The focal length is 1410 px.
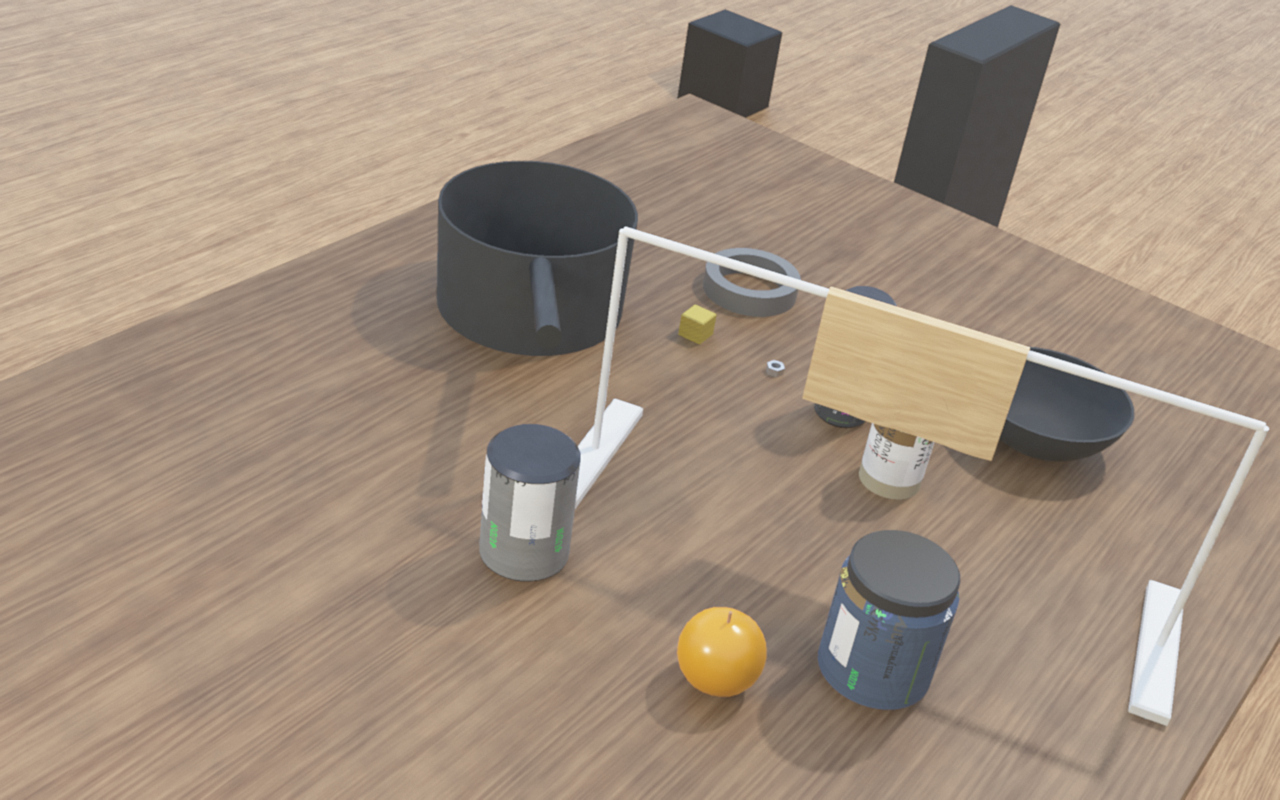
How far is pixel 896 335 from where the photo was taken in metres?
1.090

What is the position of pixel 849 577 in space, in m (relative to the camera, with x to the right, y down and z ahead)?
(0.154, 0.131, 1.038)

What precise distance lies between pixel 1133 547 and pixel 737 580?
1.239 feet

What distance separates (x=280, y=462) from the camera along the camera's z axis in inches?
48.01

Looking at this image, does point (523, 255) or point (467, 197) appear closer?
point (523, 255)

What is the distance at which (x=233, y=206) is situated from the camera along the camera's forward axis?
2855 mm

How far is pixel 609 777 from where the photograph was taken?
3.243 feet

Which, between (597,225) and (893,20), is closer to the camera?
(597,225)

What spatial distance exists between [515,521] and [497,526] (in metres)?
0.020

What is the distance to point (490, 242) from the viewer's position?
152.5cm

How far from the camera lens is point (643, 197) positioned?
1.700 metres

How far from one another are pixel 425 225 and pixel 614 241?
0.235 metres

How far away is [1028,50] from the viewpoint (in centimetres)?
248.3

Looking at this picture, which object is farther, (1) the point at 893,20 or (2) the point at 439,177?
(1) the point at 893,20

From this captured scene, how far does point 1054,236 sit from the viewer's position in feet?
10.492

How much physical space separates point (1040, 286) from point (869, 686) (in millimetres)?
744

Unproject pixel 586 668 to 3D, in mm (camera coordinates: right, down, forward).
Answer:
(-41, 204, 1069)
